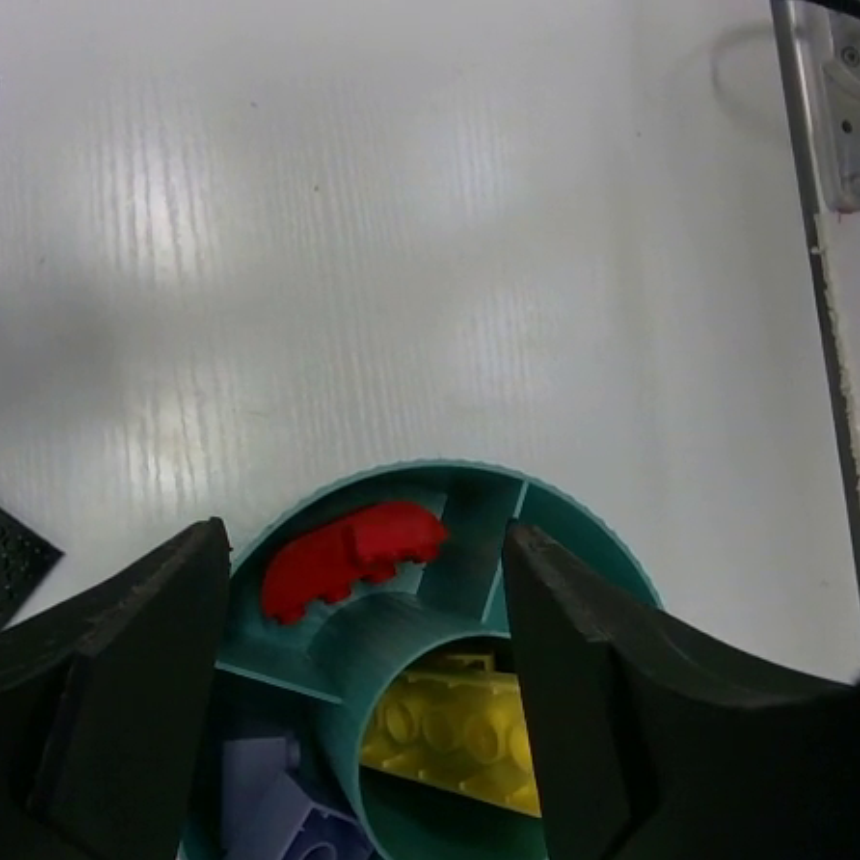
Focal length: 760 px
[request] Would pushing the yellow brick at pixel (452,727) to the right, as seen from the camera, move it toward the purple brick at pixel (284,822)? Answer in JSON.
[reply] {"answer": "no"}
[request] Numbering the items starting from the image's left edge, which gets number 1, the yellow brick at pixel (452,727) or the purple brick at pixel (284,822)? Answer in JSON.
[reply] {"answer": "the purple brick"}
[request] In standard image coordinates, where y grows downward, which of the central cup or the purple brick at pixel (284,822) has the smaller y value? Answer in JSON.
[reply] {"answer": "the central cup"}
